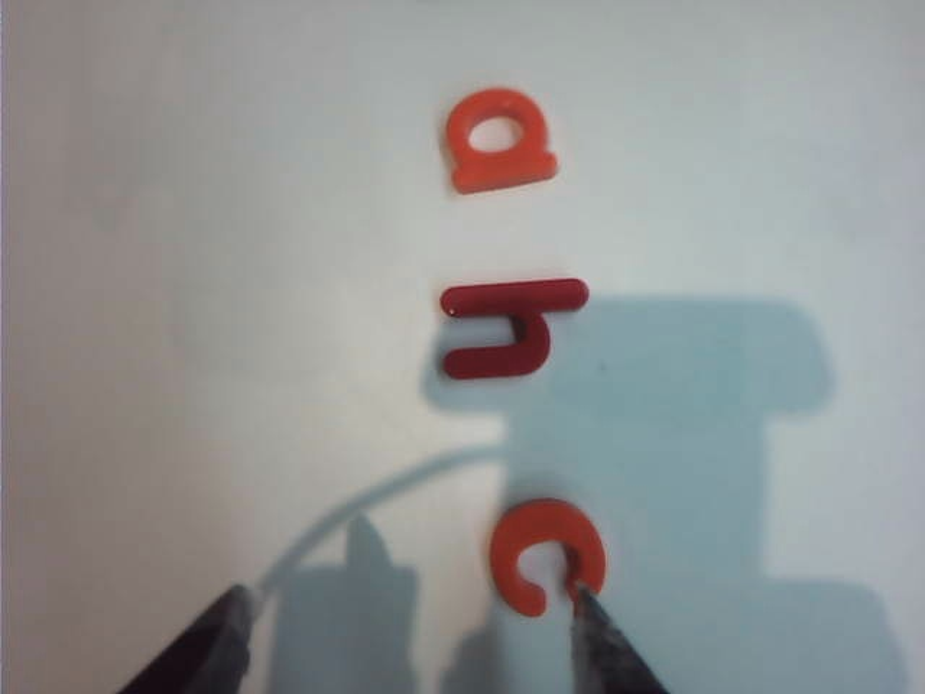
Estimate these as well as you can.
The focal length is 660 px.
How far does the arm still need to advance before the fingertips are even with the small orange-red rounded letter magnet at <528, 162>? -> 8.2 cm.
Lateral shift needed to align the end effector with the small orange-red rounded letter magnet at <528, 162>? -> 2.0 cm right.
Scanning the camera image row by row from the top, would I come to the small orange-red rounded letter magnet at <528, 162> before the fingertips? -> Yes.
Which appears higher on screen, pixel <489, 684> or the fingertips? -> The fingertips.
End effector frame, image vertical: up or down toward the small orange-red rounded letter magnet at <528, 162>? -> Up.
